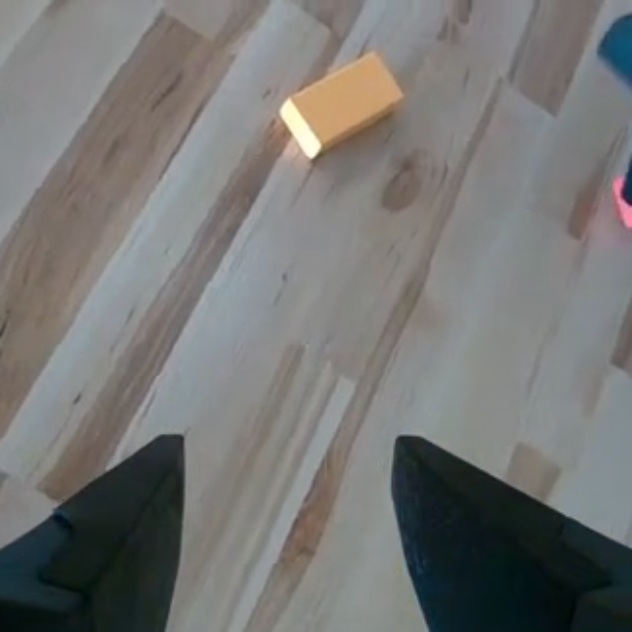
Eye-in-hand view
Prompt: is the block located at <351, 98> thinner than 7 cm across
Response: Yes

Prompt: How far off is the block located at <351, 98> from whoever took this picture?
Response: 317 mm

